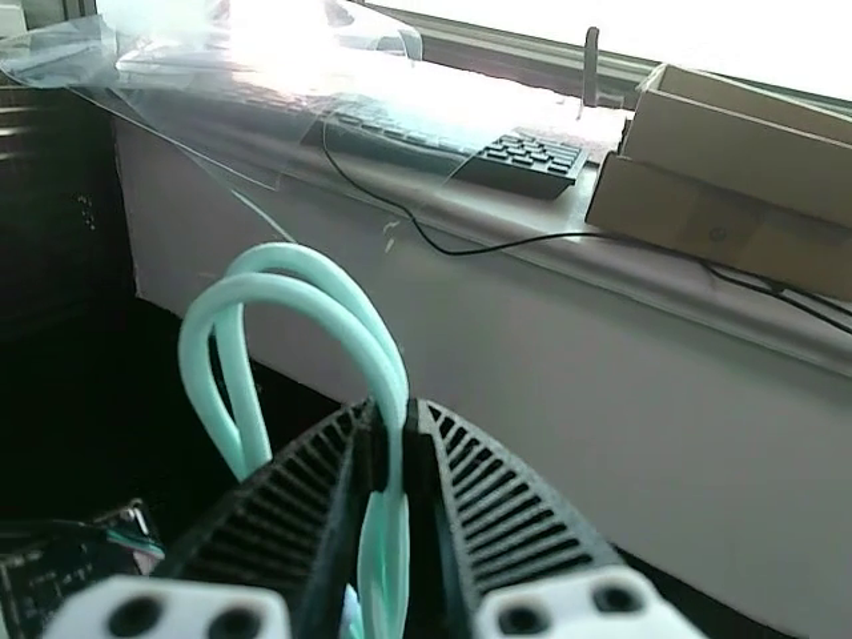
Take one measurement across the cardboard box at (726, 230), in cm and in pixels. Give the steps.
True size ~ 4.3 cm
Endpoints: (717, 262), (738, 194)
Size in pixels = sqrt((738 - 717)**2 + (262 - 194)**2) = 71 px
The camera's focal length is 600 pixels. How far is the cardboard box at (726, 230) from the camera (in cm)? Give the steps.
Depth = focal length * true size / size in pixels = 600 * 4.3 / 71 = 36.3 cm
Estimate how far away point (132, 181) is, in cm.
68.4
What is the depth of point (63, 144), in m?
0.643
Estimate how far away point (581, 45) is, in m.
0.750
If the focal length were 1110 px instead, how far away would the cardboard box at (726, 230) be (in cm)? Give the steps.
Depth = focal length * true size / size in pixels = 1110 * 4.3 / 71 = 67.2 cm
